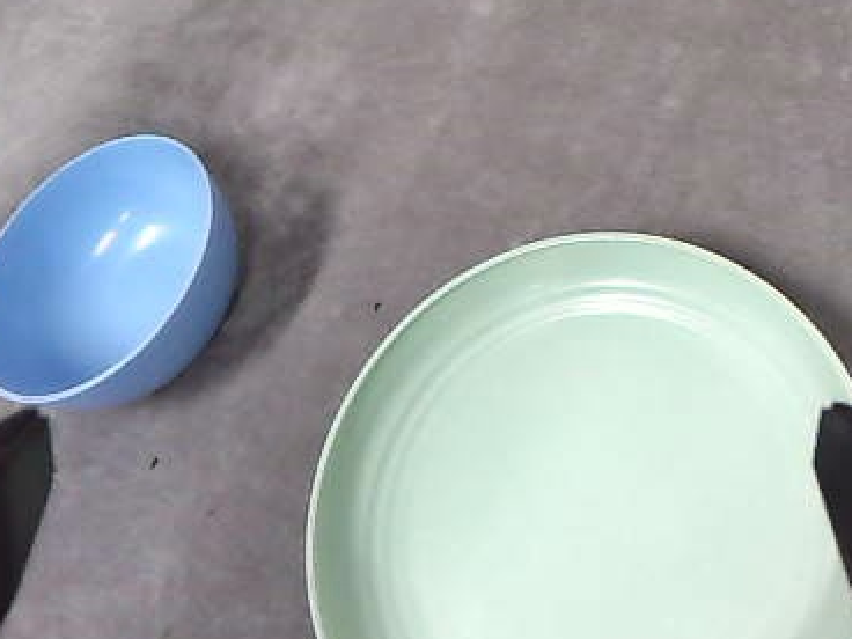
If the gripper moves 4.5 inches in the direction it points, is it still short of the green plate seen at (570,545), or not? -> yep
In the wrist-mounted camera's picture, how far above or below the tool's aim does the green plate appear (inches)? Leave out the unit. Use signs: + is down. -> 6.8
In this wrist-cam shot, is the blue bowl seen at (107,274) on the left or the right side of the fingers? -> left
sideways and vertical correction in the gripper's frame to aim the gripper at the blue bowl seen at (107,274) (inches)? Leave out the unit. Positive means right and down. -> (-6.5, 6.3)
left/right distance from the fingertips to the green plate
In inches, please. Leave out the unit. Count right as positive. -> 1.9
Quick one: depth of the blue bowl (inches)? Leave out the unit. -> 20.9
